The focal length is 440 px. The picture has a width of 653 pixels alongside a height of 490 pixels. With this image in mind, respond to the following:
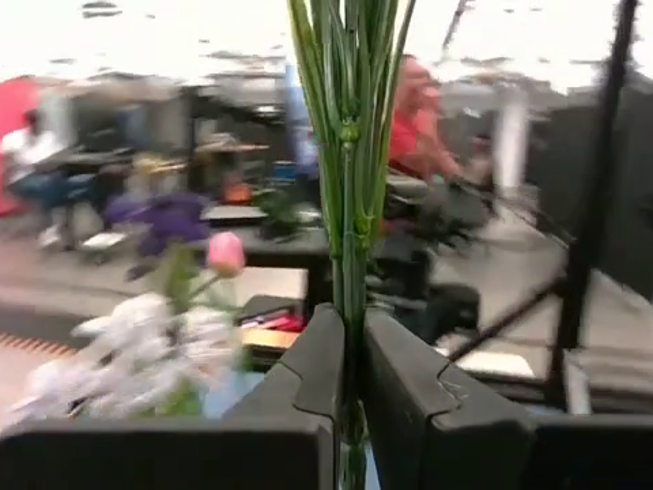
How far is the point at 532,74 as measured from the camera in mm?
3031

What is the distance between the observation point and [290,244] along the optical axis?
3.815 feet

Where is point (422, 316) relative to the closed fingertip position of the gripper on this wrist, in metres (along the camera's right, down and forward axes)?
(0.103, 0.062, 0.399)

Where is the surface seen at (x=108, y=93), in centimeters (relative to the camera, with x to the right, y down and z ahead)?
(-192.9, -133.9, 381.0)

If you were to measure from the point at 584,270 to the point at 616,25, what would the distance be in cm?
35.1

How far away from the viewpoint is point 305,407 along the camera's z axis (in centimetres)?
6.0

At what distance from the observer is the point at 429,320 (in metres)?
0.501

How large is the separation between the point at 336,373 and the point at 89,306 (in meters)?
3.491

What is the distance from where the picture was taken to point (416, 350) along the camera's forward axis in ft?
0.263

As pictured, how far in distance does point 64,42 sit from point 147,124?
1.061m

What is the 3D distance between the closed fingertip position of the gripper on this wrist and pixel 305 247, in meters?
1.044

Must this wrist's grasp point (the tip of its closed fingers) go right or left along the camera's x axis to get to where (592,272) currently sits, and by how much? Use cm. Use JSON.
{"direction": "right", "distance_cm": 40.4}

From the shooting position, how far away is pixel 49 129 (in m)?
3.891

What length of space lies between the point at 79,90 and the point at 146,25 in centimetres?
85.9

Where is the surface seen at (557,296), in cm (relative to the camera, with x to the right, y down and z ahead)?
(37.0, 8.2, 71.7)

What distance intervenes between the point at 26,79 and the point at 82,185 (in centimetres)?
110.4

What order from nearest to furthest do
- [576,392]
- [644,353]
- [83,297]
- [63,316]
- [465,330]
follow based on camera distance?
[465,330], [576,392], [644,353], [63,316], [83,297]

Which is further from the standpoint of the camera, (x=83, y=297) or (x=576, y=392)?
(x=83, y=297)

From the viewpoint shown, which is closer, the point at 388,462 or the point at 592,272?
the point at 388,462

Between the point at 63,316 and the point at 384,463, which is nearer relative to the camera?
the point at 384,463

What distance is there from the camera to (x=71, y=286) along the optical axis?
3.446 meters

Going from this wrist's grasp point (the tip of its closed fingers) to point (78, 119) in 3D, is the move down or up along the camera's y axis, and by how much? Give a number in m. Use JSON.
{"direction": "up", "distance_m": 1.148}

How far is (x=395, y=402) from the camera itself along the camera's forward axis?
0.070 meters

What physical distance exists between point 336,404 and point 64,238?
4905 millimetres

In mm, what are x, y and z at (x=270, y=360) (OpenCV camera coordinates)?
(-108, 219, 834)

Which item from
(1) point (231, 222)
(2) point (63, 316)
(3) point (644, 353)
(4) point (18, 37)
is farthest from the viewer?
(4) point (18, 37)

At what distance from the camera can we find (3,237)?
4.688 metres
